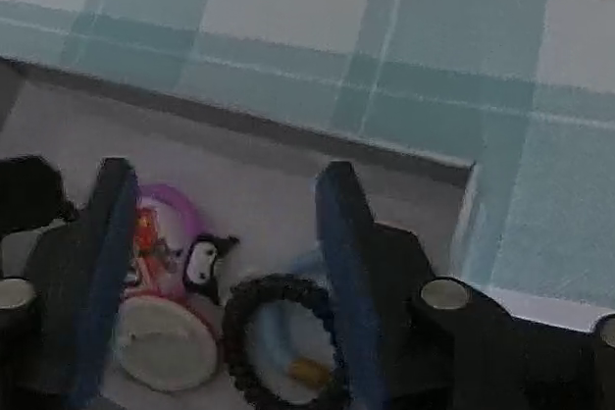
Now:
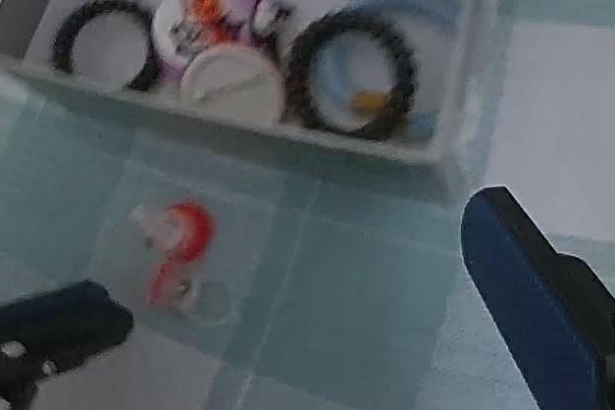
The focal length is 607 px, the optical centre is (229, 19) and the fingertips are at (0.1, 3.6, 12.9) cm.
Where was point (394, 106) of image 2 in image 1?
[337, 387]
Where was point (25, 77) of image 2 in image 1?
out of view
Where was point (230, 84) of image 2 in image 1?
[160, 333]
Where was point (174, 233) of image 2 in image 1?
out of view
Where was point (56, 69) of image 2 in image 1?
out of view
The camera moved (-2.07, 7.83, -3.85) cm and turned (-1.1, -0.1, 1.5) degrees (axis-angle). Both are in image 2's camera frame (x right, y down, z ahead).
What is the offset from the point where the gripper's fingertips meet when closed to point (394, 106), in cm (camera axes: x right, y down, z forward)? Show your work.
Match in image 1: (337, 387)
Lens distortion: too large to triangulate
Depth ~ 19.4 cm
Right of the camera ~ 5.5 cm
Down from the camera ~ 2.9 cm
From the fingertips = (right, down, depth) - fingertips = (5.5, 2.9, 19.4) - (0.1, 3.6, 12.9) = (5.4, -0.7, 6.5) cm
Between the fingers? no
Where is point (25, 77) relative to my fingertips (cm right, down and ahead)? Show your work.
Match in image 1: out of view, so can't triangulate
Depth ~ 22.3 cm
Right of the camera ~ -7.8 cm
Down from the camera ~ 2.3 cm
From the fingertips = (right, down, depth) - fingertips = (-7.8, 2.3, 22.3) - (0.1, 3.6, 12.9) = (-7.9, -1.3, 9.4) cm
Between the fingers? no
